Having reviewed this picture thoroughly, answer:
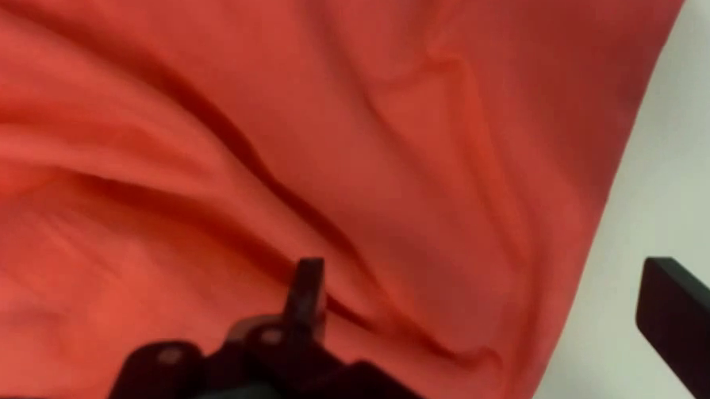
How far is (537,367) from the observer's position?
22.7 centimetres

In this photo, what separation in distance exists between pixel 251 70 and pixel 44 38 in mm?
61

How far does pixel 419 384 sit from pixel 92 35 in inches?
6.59

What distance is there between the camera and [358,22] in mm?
187

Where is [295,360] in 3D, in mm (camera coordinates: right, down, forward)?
(-11, 30, 108)

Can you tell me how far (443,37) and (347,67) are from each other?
1.31 inches

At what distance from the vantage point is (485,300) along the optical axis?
223 mm

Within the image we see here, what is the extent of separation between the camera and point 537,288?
22.0cm

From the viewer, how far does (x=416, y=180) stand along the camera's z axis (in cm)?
20.8

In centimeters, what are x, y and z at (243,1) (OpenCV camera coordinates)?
(-3.4, -6.1, 18.0)

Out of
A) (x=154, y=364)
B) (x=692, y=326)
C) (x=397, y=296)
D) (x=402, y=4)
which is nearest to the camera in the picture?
(x=154, y=364)

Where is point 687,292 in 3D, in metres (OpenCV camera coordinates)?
(0.077, 0.022, 0.133)

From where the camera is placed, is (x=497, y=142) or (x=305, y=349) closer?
(x=305, y=349)

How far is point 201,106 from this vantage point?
196 millimetres

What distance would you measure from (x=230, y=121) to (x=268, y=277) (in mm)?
57

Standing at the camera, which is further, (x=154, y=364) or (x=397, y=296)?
(x=397, y=296)

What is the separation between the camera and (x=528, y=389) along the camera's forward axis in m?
0.229

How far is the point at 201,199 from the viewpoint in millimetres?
201

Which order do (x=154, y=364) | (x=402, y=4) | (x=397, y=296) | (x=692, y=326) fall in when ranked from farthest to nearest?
(x=397, y=296)
(x=402, y=4)
(x=692, y=326)
(x=154, y=364)

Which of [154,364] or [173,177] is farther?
[173,177]

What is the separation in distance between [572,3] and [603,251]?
104 millimetres

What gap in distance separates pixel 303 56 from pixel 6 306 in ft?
0.433

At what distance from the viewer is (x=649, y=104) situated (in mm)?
226
